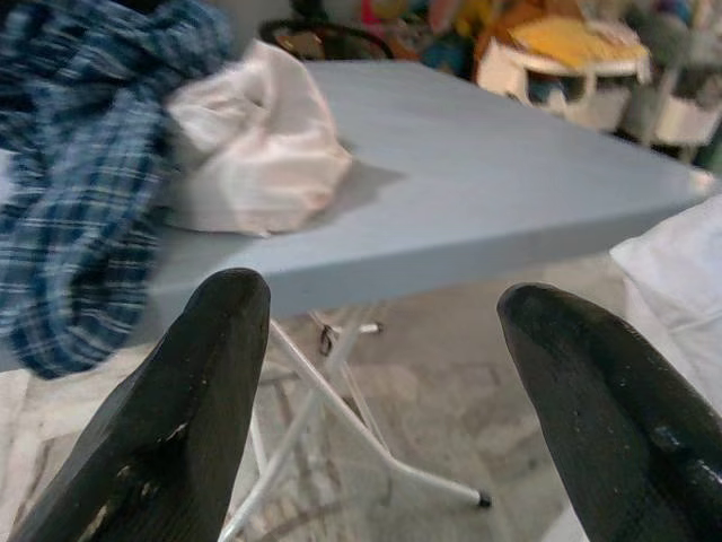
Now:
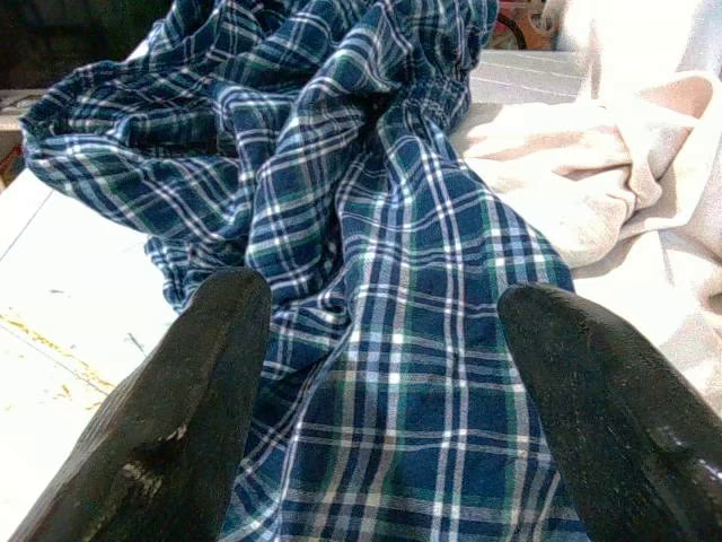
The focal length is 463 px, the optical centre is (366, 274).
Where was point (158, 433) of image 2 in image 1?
on the gripper
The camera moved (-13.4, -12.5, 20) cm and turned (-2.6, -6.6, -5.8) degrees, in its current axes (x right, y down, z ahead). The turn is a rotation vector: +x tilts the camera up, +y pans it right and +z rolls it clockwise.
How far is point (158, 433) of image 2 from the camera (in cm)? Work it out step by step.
Same point in image 1: it moves with the camera, so can't triangulate
Depth ≈ 5.8 cm
